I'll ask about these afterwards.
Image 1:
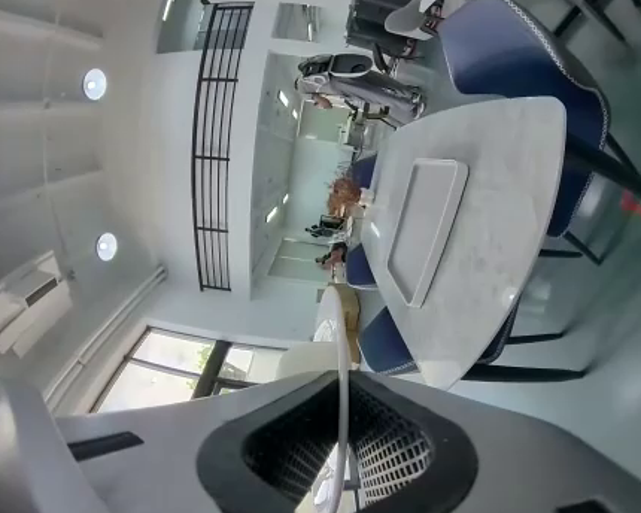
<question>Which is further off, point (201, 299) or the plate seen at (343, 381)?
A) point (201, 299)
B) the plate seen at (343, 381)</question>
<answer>A)</answer>
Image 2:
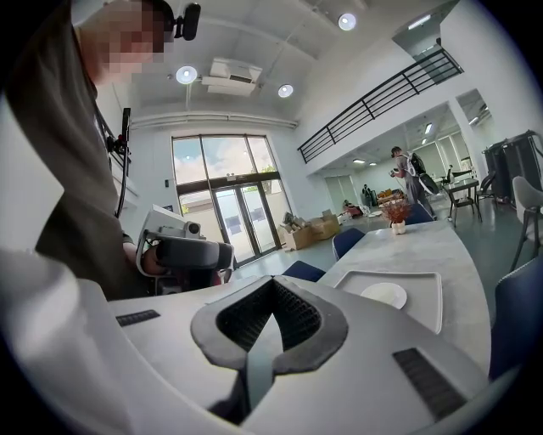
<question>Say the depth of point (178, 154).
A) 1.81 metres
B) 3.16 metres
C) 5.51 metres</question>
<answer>B)</answer>
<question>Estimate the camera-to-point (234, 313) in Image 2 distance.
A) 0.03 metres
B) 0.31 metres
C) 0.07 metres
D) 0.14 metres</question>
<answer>C)</answer>
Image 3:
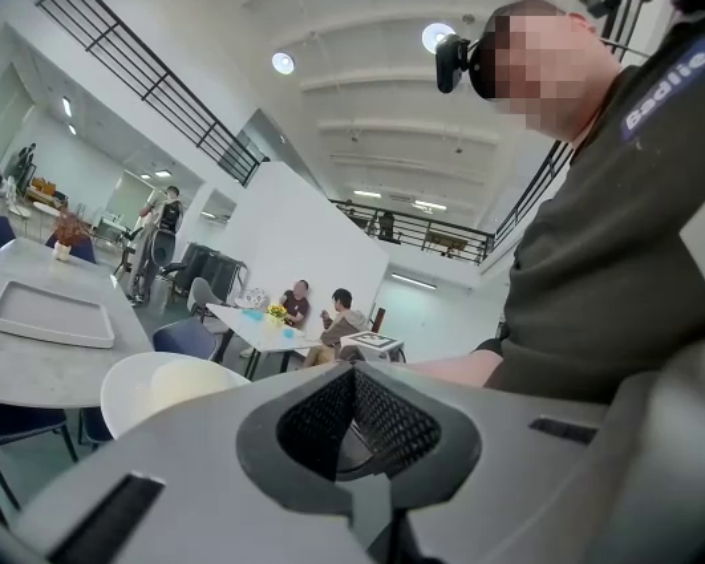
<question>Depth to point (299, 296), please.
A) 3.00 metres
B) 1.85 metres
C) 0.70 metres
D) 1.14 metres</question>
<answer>A)</answer>
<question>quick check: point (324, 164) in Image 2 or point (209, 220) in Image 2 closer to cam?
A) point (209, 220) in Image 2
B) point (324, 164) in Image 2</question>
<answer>A)</answer>
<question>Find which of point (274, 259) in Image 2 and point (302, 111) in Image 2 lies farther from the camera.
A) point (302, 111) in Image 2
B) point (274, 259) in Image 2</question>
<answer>A)</answer>
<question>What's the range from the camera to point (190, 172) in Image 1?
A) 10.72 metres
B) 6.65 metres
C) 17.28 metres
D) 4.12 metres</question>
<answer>D)</answer>
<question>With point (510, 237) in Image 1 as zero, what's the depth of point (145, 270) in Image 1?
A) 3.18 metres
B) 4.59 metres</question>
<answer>B)</answer>
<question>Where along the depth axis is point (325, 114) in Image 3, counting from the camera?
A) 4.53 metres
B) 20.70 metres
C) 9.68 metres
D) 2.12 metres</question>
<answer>A)</answer>
